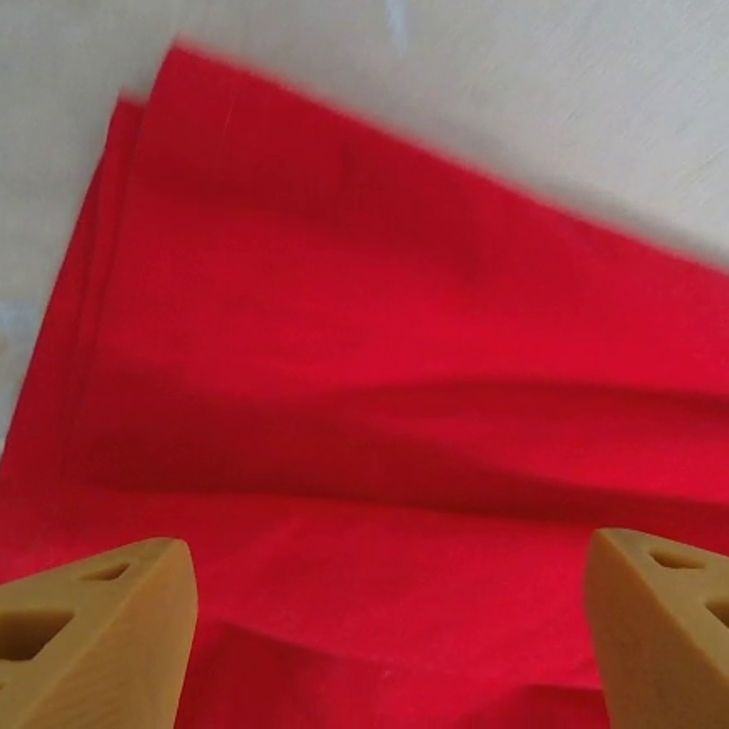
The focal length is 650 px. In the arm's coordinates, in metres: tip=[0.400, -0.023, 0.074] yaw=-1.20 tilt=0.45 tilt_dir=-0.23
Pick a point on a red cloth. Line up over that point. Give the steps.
Red cloth: pixel (336, 362)
Where the gripper would land: (315, 449)
Offset right in the picture ≈ 0.005 m
Offset up in the picture ≈ 0.021 m
Picture right, in the arm's axes = (cos(yaw), sin(yaw)) = (cos(-1.20), sin(-1.20)) = (0.362, -0.932)
Picture up, in the arm's axes = (-sin(yaw), cos(yaw)) = (0.932, 0.362)
Move = offset right × picture right + offset up × picture up = 0.005 × (0.362, -0.932) + 0.021 × (0.932, 0.362) = (0.021, 0.003) m
Target = tip + move = (0.400, -0.023) + (0.021, 0.003) = (0.421, -0.020) m
Length of the move = √(0.021² + 0.003²) = 0.021 m
Already lined up (within 0.02 m)? 0.021 ≥ 0.02, so no
